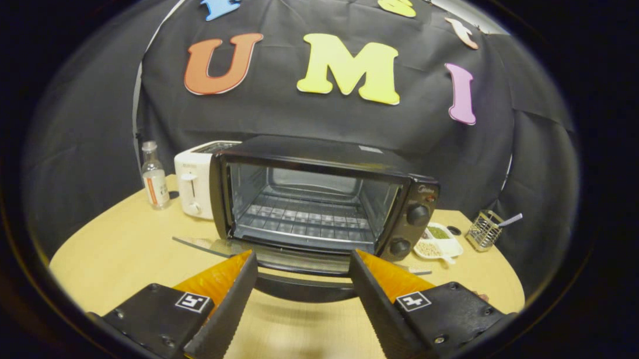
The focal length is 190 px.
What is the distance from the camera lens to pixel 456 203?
73.3 cm

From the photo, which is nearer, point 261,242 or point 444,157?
point 261,242

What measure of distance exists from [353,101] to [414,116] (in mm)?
238

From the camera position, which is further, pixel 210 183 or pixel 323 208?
pixel 323 208

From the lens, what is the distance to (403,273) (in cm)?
10.0

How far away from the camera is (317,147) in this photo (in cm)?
35.3

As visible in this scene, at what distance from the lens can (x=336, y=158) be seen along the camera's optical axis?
0.28m

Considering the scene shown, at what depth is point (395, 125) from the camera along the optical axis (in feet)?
2.01

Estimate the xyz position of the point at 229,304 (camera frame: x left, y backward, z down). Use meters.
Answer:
(0.045, -0.067, 0.075)

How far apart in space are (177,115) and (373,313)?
85.4 cm

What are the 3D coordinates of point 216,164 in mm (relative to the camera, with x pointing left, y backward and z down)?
(146, -241, -26)

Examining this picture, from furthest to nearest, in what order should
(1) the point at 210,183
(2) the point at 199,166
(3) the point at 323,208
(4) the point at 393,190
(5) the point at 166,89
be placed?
(5) the point at 166,89
(3) the point at 323,208
(2) the point at 199,166
(4) the point at 393,190
(1) the point at 210,183

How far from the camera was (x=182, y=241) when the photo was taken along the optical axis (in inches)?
11.24

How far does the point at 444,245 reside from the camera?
35.5 centimetres

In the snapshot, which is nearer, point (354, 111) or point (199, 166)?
point (199, 166)

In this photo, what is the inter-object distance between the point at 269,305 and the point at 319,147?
32.4 centimetres

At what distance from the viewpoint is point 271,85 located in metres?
0.56

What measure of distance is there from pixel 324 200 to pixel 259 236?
208 millimetres

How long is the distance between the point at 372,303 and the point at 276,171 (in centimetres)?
43.2

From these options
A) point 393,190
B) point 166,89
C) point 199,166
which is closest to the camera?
point 393,190

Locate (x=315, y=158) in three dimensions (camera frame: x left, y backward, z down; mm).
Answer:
(5, -264, -34)

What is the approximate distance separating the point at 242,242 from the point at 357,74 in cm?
66.9

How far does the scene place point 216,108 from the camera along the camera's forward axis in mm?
562
